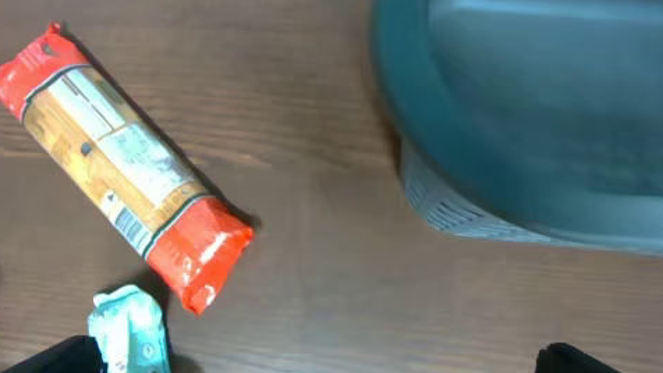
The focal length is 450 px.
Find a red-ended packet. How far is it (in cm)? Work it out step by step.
Pixel: (174, 223)
Edges: (88, 195), (155, 135)
Span in the image = sqrt((155 - 88)**2 + (195 - 135)**2) = 90 px
Real span ~ 7.9 cm
Distance = focal length * real span / span in the image = 450 * 7.9 / 90 = 39.5 cm
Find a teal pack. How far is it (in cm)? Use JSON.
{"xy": [126, 326], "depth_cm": 35.5}
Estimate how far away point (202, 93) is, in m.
0.443
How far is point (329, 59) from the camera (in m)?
0.448
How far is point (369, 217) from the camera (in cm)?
41.3
